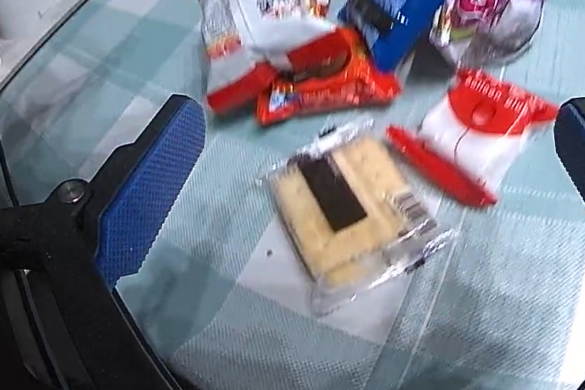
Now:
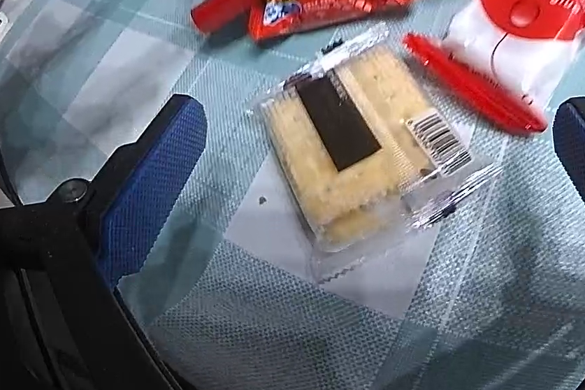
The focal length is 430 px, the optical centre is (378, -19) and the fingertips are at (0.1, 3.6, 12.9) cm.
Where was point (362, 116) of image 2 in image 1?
[352, 190]
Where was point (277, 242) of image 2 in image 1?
[282, 285]
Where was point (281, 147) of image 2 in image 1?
[286, 212]
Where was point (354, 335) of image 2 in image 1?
[345, 357]
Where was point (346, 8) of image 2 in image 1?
[338, 100]
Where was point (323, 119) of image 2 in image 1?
[321, 191]
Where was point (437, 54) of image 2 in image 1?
[412, 144]
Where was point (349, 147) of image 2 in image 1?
[342, 213]
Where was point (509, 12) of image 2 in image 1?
[471, 112]
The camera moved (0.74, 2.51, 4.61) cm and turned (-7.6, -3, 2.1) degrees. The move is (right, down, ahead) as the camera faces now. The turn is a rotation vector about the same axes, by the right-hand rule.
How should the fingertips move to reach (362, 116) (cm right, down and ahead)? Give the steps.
Match in image 1: (352, 190)
Lens distortion: too large to triangulate
Depth ~ 16.7 cm
Right of the camera ~ -0.7 cm
Down from the camera ~ 5.4 cm
Offset = (right, down, depth) - fingertips = (-0.7, 5.4, 16.7) - (0.1, 3.6, 12.9) = (-0.8, 1.8, 3.8) cm
Would closing now pinch that exact spot? no
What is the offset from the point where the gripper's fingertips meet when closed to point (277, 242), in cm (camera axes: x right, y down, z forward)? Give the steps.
Match in image 1: (282, 285)
Lens distortion: too large to triangulate
Depth ~ 14.7 cm
Right of the camera ~ -4.1 cm
Down from the camera ~ 10.5 cm
Offset = (right, down, depth) - fingertips = (-4.1, 10.5, 14.7) - (0.1, 3.6, 12.9) = (-4.2, 6.9, 1.8) cm
Would closing now pinch that exact spot? no
